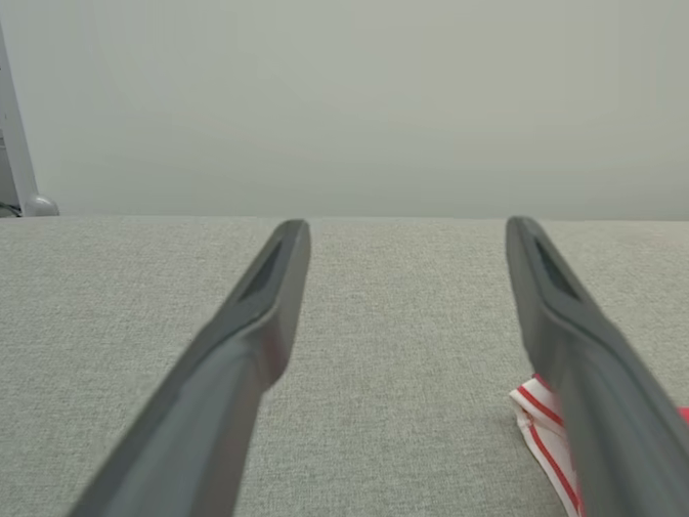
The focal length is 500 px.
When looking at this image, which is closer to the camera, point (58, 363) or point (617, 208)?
point (58, 363)

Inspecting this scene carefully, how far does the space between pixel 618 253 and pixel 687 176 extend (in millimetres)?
393

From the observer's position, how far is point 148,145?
0.694 metres

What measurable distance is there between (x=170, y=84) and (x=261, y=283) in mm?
634

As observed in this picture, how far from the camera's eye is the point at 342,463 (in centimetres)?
26.1

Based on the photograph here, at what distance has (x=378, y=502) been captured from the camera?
24.5cm

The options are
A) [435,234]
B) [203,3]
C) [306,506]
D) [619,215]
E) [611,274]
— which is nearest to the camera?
[306,506]

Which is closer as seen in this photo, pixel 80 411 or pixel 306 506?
pixel 306 506

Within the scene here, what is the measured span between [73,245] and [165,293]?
11.9 centimetres

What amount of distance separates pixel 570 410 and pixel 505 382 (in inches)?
9.45

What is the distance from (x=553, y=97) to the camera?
0.642 metres

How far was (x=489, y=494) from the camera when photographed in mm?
247

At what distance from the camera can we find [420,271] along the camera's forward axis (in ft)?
1.311

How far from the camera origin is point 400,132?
2.219 ft

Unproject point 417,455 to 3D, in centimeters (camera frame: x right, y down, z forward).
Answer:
(3.8, 9.9, 26.4)

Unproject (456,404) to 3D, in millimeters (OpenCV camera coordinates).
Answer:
(64, 82, 289)

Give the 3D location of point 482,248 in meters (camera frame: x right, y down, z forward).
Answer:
(0.124, -0.010, 0.441)

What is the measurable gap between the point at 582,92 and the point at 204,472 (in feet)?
2.336

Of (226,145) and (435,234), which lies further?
(226,145)

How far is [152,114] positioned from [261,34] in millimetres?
185

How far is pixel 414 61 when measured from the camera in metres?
0.620

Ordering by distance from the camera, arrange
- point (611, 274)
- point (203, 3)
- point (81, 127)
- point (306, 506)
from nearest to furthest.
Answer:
point (306, 506), point (611, 274), point (203, 3), point (81, 127)

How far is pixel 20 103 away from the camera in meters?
0.664
